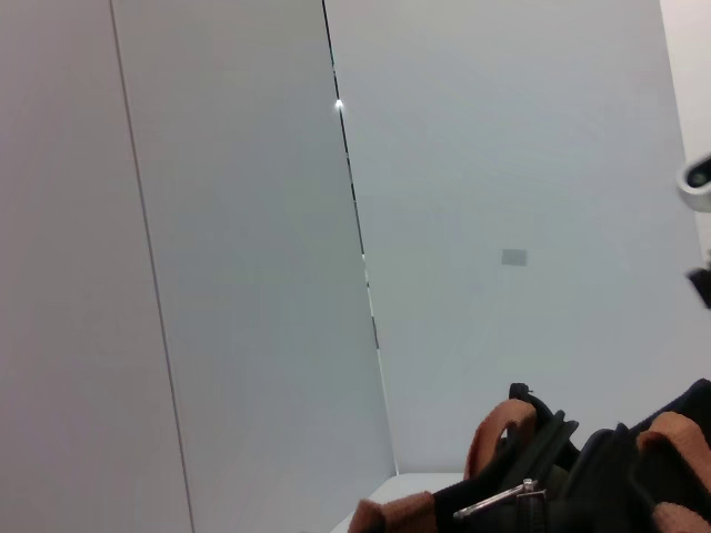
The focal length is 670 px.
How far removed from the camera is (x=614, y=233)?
83.9 centimetres

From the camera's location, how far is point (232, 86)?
2.545 ft

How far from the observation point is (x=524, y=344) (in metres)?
0.905

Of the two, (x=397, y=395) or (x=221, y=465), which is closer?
(x=221, y=465)

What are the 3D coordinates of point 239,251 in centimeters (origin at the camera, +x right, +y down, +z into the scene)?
(-12.1, -2.0, 75.3)

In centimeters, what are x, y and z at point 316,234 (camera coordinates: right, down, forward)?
(-4.3, -4.6, 90.0)

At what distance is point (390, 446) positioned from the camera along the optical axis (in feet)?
3.353

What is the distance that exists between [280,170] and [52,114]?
32.7 centimetres

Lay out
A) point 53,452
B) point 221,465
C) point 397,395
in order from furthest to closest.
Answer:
point 397,395 → point 221,465 → point 53,452

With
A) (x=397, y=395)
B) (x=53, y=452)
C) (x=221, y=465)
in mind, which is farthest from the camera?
(x=397, y=395)

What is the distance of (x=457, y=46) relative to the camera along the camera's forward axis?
907 mm

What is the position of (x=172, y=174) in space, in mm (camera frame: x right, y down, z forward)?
(-174, -94, 674)

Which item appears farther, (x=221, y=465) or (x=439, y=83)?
(x=439, y=83)

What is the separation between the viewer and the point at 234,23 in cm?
79.1

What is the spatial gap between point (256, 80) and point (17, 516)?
53.6 cm

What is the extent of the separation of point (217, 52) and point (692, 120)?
549mm

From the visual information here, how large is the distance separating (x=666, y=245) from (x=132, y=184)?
60.9 centimetres

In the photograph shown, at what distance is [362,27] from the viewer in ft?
3.172

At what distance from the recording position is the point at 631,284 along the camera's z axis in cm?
83.6

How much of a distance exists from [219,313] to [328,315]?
0.222 metres

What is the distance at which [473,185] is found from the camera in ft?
3.005

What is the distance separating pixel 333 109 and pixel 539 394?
490 mm

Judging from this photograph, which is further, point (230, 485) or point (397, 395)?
point (397, 395)
